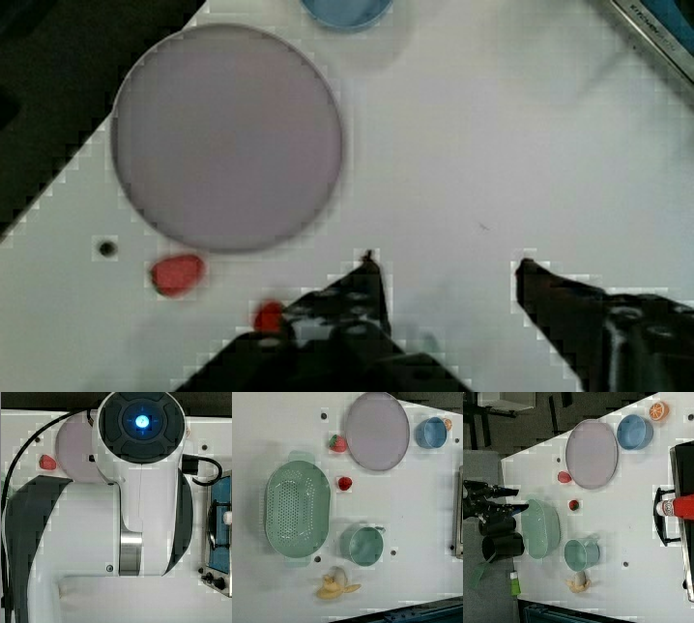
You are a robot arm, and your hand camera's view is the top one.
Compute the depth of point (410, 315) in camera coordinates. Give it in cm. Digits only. 51.1
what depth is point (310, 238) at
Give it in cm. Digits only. 51.3
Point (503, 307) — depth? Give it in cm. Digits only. 51.5
